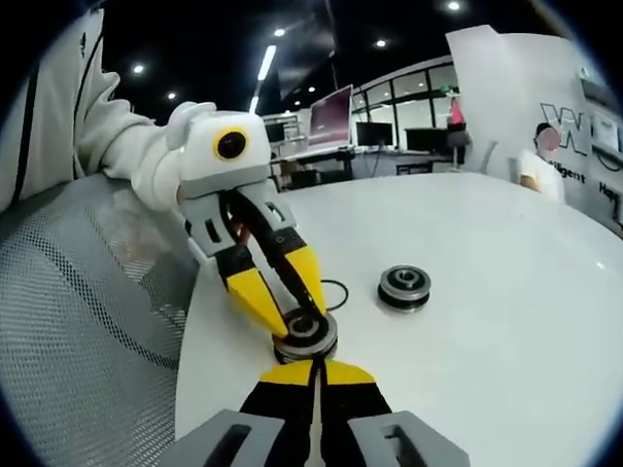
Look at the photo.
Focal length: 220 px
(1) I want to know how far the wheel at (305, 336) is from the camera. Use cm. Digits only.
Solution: 11.8
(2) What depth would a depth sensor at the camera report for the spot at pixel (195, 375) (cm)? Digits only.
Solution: 10.9
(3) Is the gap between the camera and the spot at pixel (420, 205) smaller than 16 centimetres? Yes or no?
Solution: No
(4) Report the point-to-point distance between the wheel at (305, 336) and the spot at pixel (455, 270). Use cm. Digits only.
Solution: 16.9
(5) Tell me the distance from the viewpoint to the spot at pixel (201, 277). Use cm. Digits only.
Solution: 23.4
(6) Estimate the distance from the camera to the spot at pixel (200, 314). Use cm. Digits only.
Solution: 17.1
